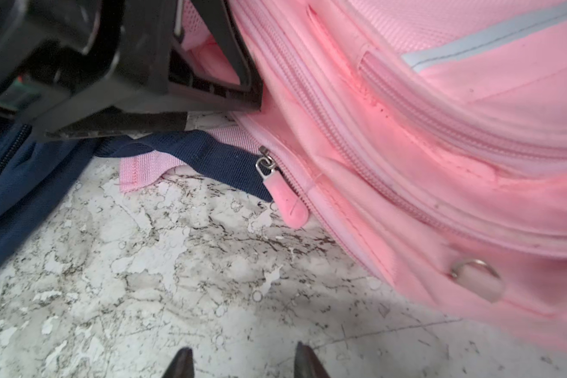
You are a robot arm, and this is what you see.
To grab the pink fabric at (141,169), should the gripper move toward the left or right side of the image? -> left
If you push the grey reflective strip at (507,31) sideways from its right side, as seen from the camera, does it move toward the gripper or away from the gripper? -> toward the gripper
